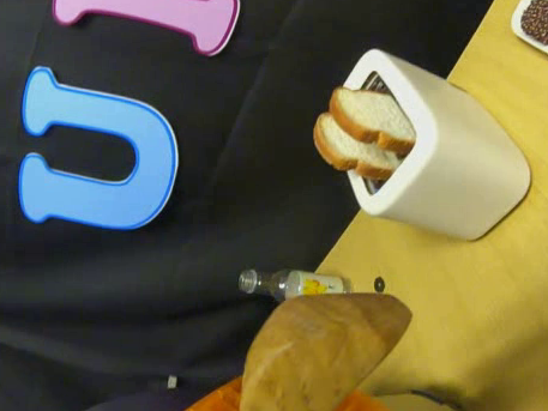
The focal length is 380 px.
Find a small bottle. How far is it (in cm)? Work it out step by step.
Pixel: (288, 283)
Edge pixels: (239, 283), (348, 286)
Apparent size = √((348 − 239)² + (286 − 283)²) = 109 px
Real size ≈ 18.1 cm
Distance = focal length × real size / apparent size = 380 × 18.1 / 109 = 63.1 cm
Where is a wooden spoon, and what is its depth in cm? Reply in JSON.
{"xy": [303, 355], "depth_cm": 8.7}
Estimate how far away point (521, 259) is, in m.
0.346
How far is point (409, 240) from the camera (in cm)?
52.6
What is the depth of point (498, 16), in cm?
41.8
